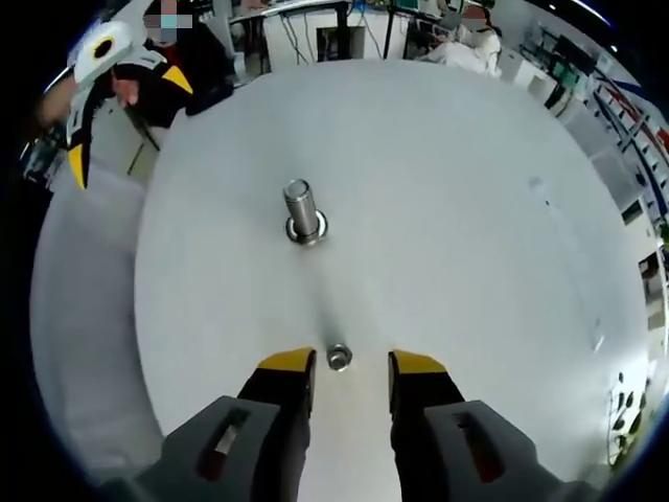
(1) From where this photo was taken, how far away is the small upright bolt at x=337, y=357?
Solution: 15.9 cm
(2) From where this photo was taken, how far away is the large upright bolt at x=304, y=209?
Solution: 15.0 cm
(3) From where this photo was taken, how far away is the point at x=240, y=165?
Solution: 23.6 cm
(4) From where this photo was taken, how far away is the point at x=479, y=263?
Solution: 19.1 cm
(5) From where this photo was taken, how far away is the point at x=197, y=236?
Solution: 20.2 cm
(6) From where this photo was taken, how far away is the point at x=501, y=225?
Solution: 20.7 cm
